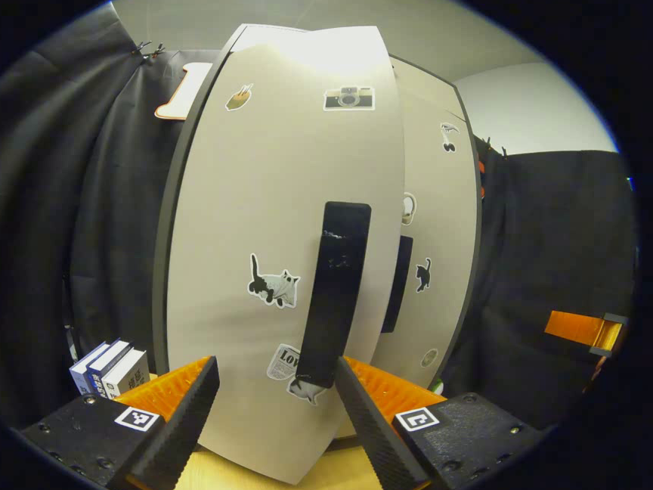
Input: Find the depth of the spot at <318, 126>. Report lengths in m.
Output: ~0.189 meters.
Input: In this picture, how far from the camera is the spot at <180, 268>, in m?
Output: ~0.238 meters.
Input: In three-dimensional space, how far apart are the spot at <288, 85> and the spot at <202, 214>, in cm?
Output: ~18.6 centimeters.
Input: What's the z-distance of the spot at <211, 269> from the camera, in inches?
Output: ~8.7 inches.
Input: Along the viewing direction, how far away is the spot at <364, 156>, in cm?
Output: ~17.2 centimeters.
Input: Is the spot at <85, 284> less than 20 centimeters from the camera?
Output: No.
